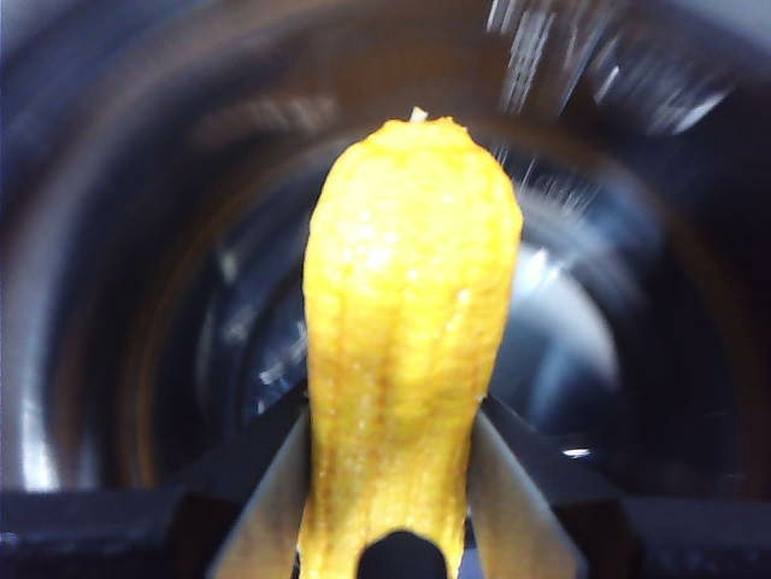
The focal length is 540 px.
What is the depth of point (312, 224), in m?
0.097
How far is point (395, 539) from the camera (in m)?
0.106
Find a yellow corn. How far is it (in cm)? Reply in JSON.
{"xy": [404, 338], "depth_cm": 9.3}
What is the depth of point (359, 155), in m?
0.096
